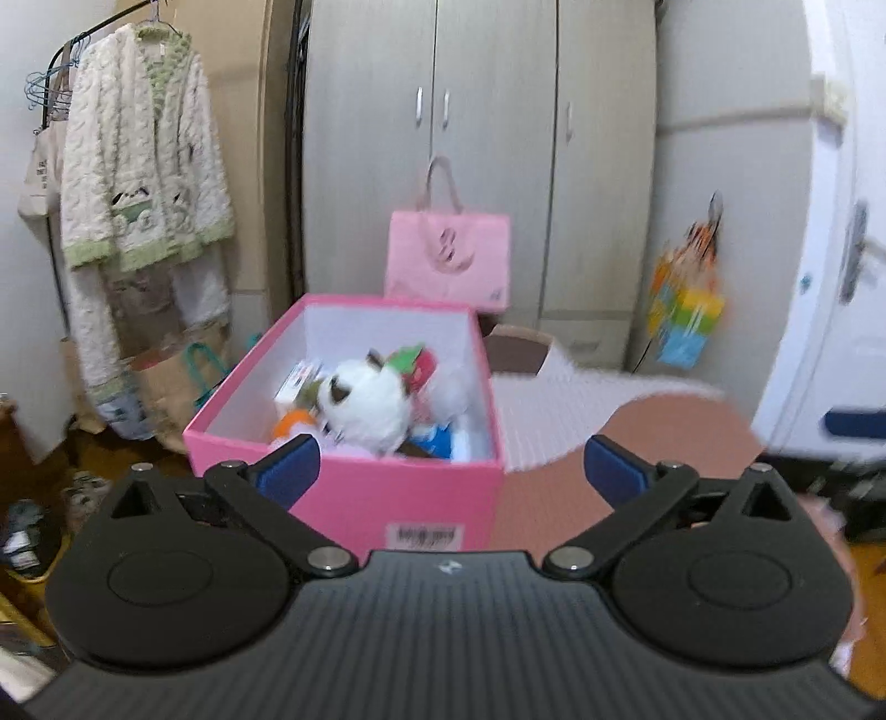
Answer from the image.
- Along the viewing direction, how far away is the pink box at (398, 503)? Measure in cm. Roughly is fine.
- 23 cm
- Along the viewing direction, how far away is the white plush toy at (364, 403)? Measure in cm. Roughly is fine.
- 31 cm
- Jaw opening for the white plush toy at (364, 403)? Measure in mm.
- 79 mm
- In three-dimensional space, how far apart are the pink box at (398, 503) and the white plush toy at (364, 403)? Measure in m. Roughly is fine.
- 0.10 m
